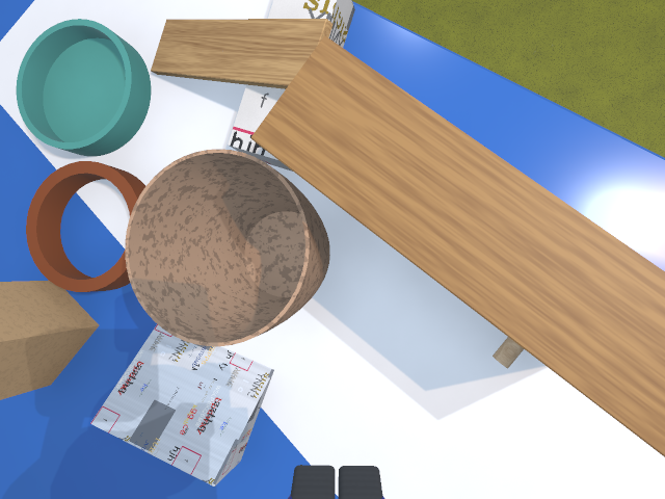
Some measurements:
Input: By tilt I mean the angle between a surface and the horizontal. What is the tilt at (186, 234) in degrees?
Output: 83 degrees
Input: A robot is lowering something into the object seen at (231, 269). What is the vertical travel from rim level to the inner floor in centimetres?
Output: 11.4 cm
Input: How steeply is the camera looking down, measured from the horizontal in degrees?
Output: 78 degrees
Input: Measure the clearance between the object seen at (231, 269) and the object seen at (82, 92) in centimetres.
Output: 11.3 cm
